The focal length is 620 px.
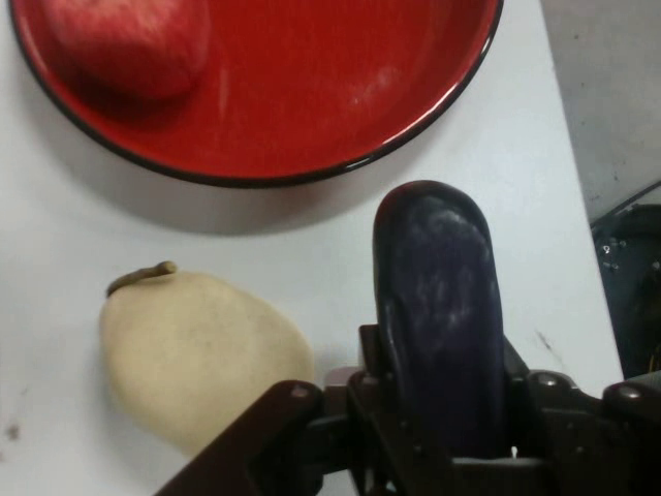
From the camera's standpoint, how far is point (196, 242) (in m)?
0.305

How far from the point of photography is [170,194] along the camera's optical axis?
0.311m

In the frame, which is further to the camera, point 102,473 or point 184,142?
point 184,142

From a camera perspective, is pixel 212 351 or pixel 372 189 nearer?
pixel 212 351

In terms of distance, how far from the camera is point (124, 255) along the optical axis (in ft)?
0.992

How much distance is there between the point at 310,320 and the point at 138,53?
0.141 meters

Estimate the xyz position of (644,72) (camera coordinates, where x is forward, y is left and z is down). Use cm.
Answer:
(102.8, -51.1, -28.5)

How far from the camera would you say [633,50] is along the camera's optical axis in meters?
1.040

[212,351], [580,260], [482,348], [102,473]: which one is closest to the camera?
[482,348]

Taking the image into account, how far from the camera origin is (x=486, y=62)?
1.106 ft

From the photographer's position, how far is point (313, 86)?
1.067 feet

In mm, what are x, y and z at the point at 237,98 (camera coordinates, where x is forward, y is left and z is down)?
(322, 48, -77)

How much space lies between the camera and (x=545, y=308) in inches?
11.83

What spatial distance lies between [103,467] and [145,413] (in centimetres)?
7.2

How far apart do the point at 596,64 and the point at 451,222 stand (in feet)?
3.312

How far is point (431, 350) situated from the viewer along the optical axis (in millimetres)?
147

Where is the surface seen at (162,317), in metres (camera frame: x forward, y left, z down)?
(0.235, 0.063, 0.027)

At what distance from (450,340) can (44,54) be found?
0.240 metres

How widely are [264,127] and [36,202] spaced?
11.7 centimetres

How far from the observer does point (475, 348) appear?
148mm

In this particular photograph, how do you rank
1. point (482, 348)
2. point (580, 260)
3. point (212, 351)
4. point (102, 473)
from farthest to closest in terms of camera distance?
1. point (580, 260)
2. point (102, 473)
3. point (212, 351)
4. point (482, 348)
